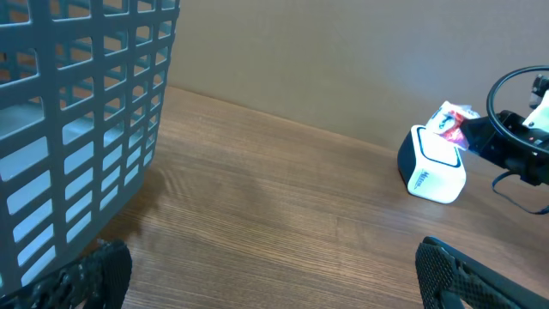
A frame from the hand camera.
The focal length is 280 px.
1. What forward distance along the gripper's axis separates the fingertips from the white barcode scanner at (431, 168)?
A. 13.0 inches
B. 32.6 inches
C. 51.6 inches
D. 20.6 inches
A
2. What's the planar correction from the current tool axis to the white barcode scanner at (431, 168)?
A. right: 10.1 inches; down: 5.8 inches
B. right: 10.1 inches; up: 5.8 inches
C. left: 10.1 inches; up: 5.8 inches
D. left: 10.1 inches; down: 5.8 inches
A
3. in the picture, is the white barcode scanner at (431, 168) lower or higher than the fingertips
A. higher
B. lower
A
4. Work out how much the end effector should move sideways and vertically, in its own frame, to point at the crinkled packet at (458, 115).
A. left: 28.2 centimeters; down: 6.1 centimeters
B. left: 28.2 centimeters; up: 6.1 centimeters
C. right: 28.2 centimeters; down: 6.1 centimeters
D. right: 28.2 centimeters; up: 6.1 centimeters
C
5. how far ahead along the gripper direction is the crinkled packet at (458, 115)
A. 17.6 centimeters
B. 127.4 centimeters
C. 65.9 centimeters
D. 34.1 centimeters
D
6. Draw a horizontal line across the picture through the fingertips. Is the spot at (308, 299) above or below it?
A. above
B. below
B
